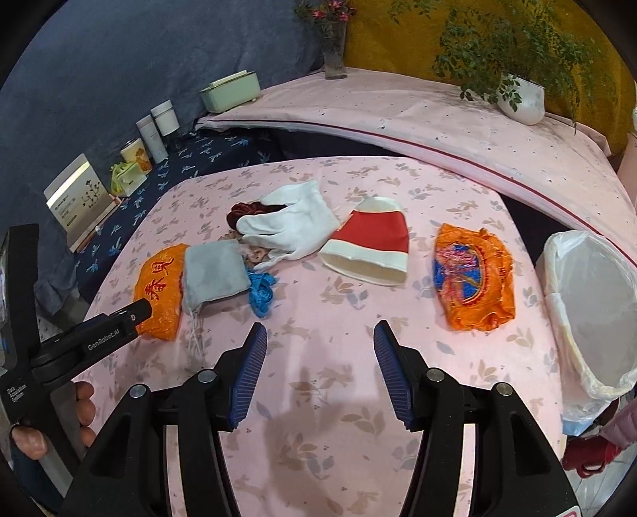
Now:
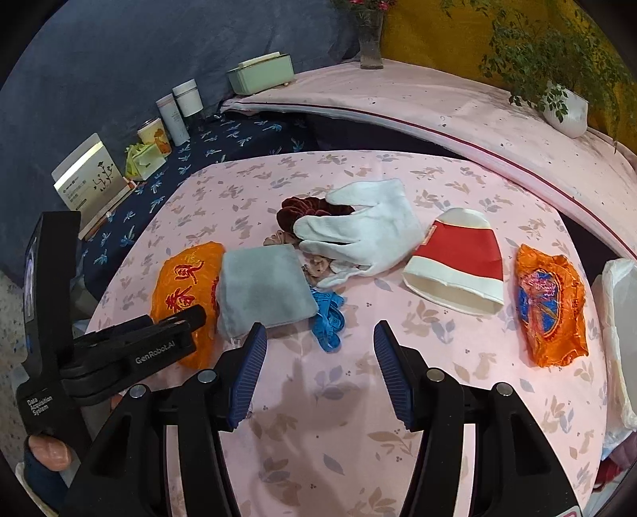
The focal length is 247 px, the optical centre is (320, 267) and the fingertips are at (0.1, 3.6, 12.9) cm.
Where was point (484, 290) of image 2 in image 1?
[386, 261]
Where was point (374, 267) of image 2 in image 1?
[298, 251]
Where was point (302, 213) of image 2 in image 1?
[244, 214]
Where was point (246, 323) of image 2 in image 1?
[198, 296]
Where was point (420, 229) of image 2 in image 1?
[333, 217]
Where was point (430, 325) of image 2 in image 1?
[345, 295]
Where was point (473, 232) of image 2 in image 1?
[384, 215]
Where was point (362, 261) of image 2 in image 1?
[288, 247]
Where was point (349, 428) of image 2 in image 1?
[275, 379]
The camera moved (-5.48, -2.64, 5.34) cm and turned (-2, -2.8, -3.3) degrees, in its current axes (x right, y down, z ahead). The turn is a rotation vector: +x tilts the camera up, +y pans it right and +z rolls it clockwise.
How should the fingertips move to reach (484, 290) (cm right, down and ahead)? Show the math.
Same point in image 1: (386, 261)
Lens distortion: too large to triangulate
Depth by eye ≈ 15.6 cm
Right of the camera ≈ 12.4 cm
Down from the camera ≈ 1.8 cm
From the fingertips = (right, down, depth) − fingertips = (12.4, 1.8, 15.6) − (0.1, 3.6, 12.9) = (12.3, -1.8, 2.7) cm
Is that point where the fingertips would close? no
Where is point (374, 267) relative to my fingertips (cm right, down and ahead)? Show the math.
Same point in image 1: (298, 251)
Lens distortion: small
Without the rotation = (298, 251) rotated by (2, 2.8, 3.3) degrees = (311, 241)
Parallax in x = 311 − 374 = -63 px
Pixels from centre = 311 − 320 = -9 px
Depth = (focal length × move right − pixels from centre × move ahead) / parallax = (247 × (-5.48) − (-9) × 5.34) / (-63) = (-1353.56 − (-48.06)) / (-63) = -1305.5 / (-63) = 20.7 cm
Right of the camera = (x − centre x) × depth / focal length = (374 − 320) × 20.7 / 247 = 4.5 cm
Down from the camera = (y − centre y) × depth / focal length = (267 − 267) × 20.7 / 247 = 0.0 cm
From the fingertips = (right, down, depth) − fingertips = (4.5, 0.0, 20.7) − (0.1, 3.6, 12.9) = (4.4, -3.6, 7.8) cm
Is that point where the fingertips would close? no
